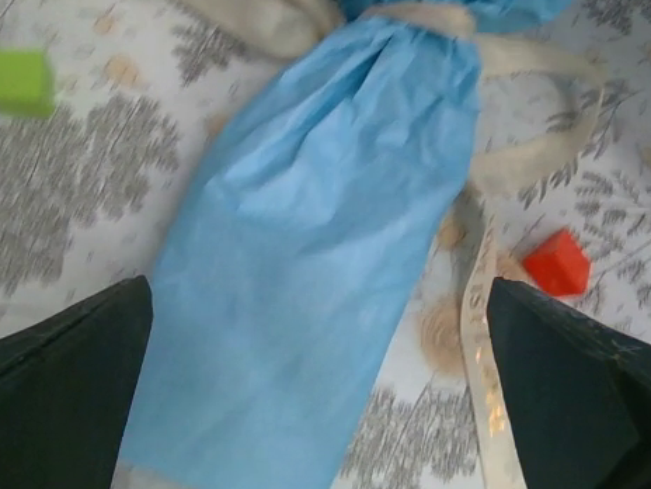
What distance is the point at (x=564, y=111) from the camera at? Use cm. 34.5
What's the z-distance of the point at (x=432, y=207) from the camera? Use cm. 25.9
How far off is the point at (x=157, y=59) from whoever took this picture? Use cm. 30.9
